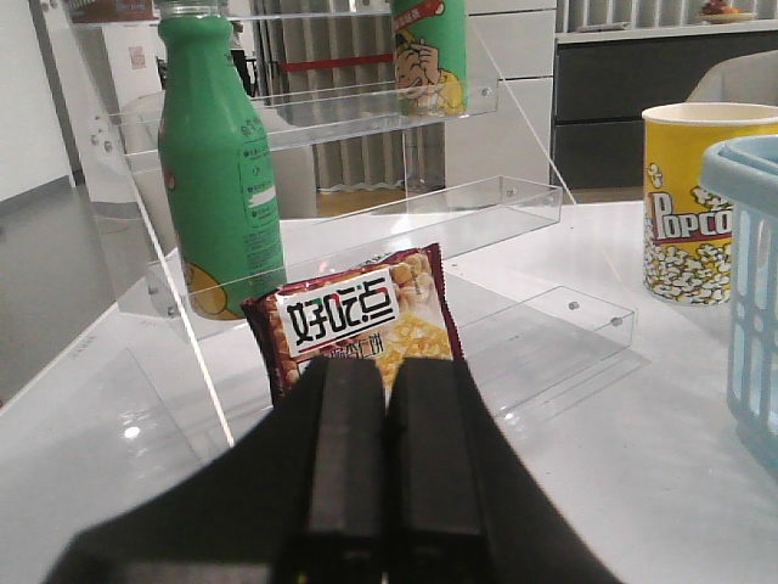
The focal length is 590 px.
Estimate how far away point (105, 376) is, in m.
0.53
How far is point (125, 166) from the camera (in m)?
0.40
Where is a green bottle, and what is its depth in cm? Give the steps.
Position in the image: (214, 152)
Edge pixels: (161, 166), (268, 146)
Apparent size = sqrt((268 - 161)^2 + (166 - 146)^2) = 109 px
Real size ≈ 6.3 cm
Distance from the camera = focal length * real size / apparent size = 590 * 6.3 / 109 = 34.1 cm
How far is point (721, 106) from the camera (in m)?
0.58
